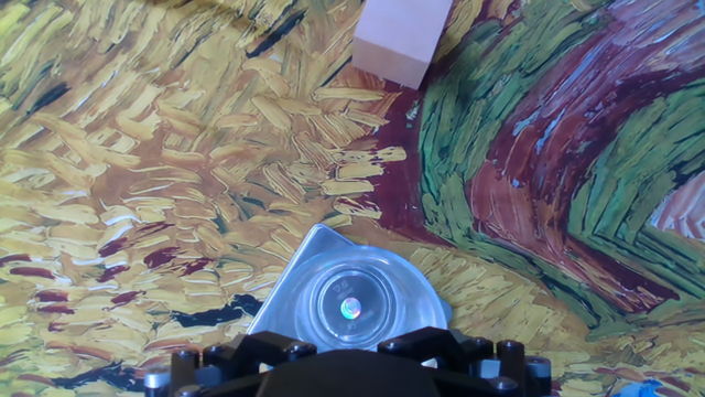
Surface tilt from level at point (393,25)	1°
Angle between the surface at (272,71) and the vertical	90°
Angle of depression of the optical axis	85°
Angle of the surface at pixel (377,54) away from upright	1°
